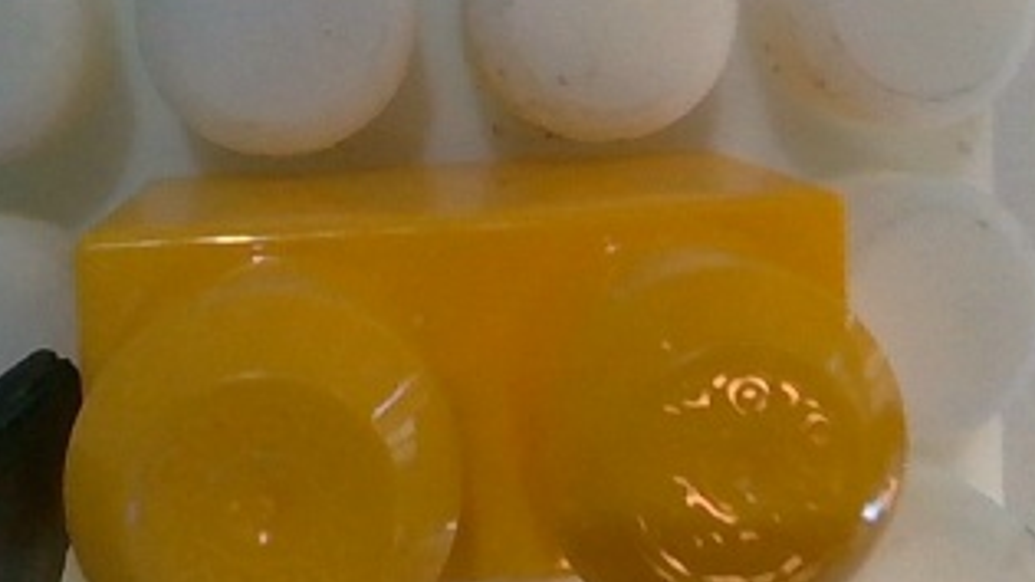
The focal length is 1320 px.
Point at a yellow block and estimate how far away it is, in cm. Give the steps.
Location: (376, 386)
Endpoints: (76, 432), (894, 394)
Span in pixels = √((894 − 76)² + (432 − 394)²) = 819 px
True span ≈ 5.4 cm
Depth = focal length × true span ÷ span in pixels = 1320 × 5.4 ÷ 819 = 8.7 cm
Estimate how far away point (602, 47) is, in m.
0.116
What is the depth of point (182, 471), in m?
0.083
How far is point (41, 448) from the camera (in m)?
0.090
